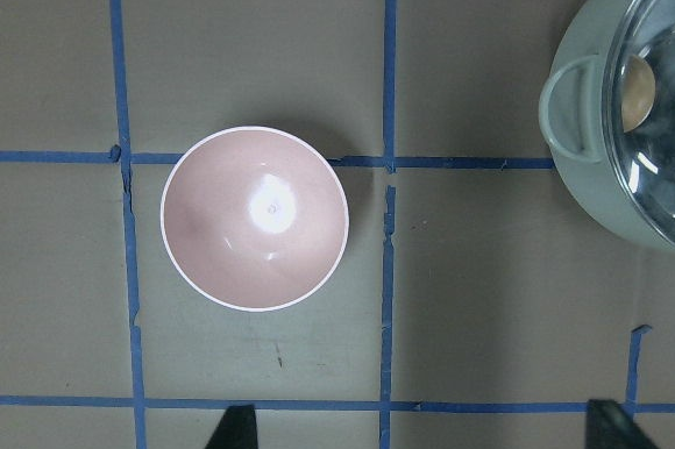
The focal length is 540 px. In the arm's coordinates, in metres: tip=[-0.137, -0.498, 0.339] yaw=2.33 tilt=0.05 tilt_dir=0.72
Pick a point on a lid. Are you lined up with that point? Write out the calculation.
Lid: pixel (673, 83)
Where the gripper would land: (389, 230)
Error right in the picture ≈ 0.235 m
Error up in the picture ≈ 0.126 m
Picture right, in the arm's axes = (cos(yaw), sin(yaw)) = (cos(2.33), sin(2.33)) = (-0.688, 0.725)
Picture up, in the arm's axes = (-sin(yaw), cos(yaw)) = (-0.725, -0.688)
Move = error right × picture right + error up × picture up = 0.235 × (-0.688, 0.725) + 0.126 × (-0.725, -0.688) = (-0.253, 0.084) m
Target = tip + move = (-0.137, -0.498) + (-0.253, 0.084) = (-0.390, -0.414) m
Length of the move = √((-0.253)² + 0.084²) = 0.267 m
Lined up (within 0.02 m)? 0.267 ≥ 0.02, so no
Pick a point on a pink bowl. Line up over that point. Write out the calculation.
Pink bowl: pixel (254, 215)
Where the gripper would land: (389, 230)
Error right in the picture ≈ -0.122 m
Error up in the picture ≈ 0.017 m
Picture right, in the arm's axes = (cos(yaw), sin(yaw)) = (cos(2.33), sin(2.33)) = (-0.688, 0.725)
Picture up, in the arm's axes = (-sin(yaw), cos(yaw)) = (-0.725, -0.688)
Move = error right × picture right + error up × picture up = -0.122 × (-0.688, 0.725) + 0.017 × (-0.725, -0.688) = (0.072, -0.100) m
Target = tip + move = (-0.137, -0.498) + (0.072, -0.100) = (-0.065, -0.598) m
Length of the move = √(0.072² + (-0.100)²) = 0.123 m
Lined up before the move (within 0.02 m)? 0.123 ≥ 0.02, so no
